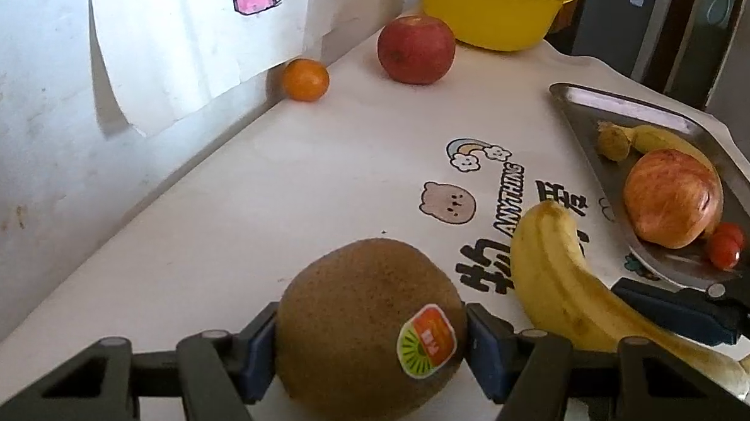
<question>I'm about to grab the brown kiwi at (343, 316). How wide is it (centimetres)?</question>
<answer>5.8 cm</answer>
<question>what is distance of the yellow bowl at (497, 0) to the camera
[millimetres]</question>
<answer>Approximately 471 mm.</answer>
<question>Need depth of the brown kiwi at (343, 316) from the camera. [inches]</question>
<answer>About 4.7 in from the camera.</answer>
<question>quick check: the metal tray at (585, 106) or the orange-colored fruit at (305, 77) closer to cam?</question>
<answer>The orange-colored fruit is closer.</answer>
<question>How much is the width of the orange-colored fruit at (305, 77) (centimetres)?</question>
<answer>About 3.3 cm.</answer>
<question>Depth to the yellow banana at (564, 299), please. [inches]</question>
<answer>Looks like 6.4 in.</answer>
